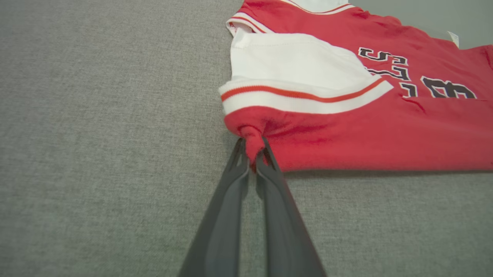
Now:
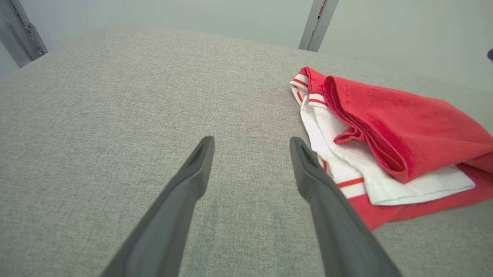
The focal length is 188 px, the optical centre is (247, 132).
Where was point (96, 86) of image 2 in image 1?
[50, 14]
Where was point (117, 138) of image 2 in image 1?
[73, 62]
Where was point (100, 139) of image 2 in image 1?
[54, 63]
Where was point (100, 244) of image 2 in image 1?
[54, 166]
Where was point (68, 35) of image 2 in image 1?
out of view
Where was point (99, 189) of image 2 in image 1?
[52, 112]
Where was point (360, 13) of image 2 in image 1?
out of view
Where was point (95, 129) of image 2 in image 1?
[48, 54]
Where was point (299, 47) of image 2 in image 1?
out of view
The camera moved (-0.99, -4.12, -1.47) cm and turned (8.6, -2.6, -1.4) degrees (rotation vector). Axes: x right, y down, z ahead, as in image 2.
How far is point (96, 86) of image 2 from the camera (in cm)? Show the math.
Same point in image 1: (50, 14)
Lens distortion: too large to triangulate
Depth by eye ≈ 21.2 cm
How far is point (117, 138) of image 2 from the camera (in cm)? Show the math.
Same point in image 1: (73, 62)
Lens distortion: too large to triangulate
Depth by eye ≈ 16.7 cm
